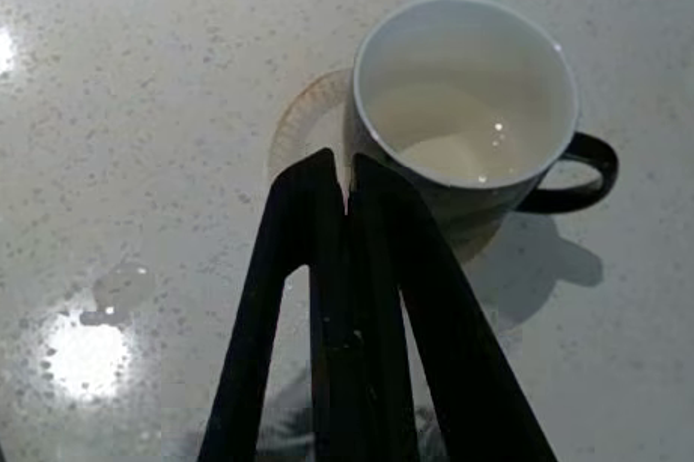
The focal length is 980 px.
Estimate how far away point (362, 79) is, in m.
0.398
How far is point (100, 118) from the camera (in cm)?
49.0
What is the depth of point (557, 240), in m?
0.477
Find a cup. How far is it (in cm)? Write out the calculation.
Location: (461, 112)
Edge pixels: (408, 5), (513, 208)
Span in the image = sqrt((513 - 408)**2 + (208 - 5)**2) = 229 px
Physical span ~ 9.5 cm
Depth = focal length * physical span / span in the image = 980 * 9.5 / 229 = 40.7 cm
